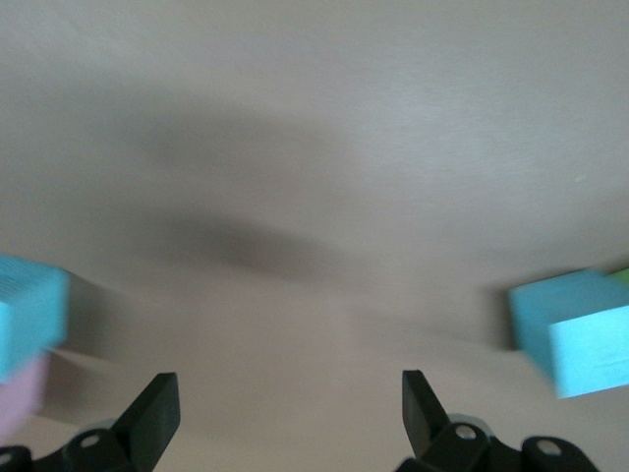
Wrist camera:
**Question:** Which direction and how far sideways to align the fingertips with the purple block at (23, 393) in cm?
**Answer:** 22.9 centimeters to the left

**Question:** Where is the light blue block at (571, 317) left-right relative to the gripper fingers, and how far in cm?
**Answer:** 18.0 centimeters to the right

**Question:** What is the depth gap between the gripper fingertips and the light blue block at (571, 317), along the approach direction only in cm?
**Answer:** 8.4 centimeters

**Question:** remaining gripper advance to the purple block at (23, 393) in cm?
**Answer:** 13.9 centimeters

